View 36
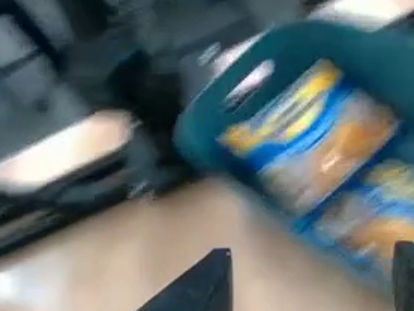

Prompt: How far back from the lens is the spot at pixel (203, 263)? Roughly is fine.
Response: 95 millimeters

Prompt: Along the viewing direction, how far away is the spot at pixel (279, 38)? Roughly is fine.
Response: 499 millimeters

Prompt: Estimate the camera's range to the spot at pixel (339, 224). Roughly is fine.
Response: 412 millimeters

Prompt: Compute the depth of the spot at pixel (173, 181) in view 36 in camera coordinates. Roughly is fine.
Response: 559 millimeters

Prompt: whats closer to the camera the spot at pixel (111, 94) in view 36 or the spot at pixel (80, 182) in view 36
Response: the spot at pixel (111, 94) in view 36

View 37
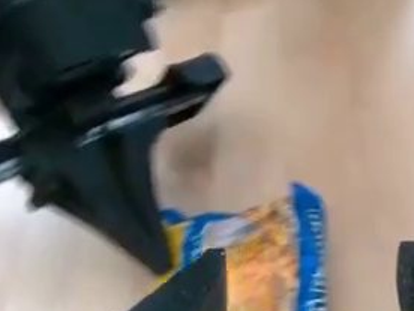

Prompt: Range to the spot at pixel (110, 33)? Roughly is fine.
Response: 216 millimeters

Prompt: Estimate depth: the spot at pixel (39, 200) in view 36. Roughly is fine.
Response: 585 millimeters

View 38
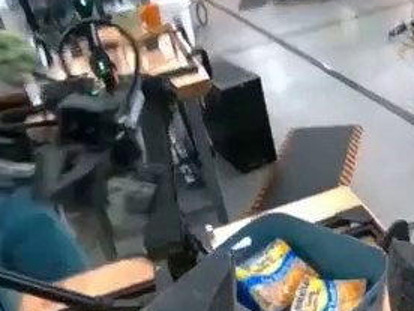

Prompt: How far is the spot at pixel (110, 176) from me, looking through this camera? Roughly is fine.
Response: 544 millimeters

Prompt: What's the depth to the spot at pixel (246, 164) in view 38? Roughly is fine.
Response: 3184 millimeters

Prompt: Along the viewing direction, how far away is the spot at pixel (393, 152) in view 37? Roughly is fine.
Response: 268 millimeters

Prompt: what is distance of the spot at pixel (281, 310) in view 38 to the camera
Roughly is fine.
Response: 760 millimeters

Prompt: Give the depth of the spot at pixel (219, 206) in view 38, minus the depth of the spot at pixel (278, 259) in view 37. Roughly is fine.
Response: 2176 millimeters

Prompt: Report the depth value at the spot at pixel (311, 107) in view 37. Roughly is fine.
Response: 311 millimeters

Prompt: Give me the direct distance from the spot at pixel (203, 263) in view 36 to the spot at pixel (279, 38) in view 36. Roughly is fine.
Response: 434 millimeters

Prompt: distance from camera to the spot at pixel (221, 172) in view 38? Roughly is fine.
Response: 3279 millimeters

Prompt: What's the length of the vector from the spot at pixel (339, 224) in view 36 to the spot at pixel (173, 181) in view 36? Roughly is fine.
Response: 214 millimeters

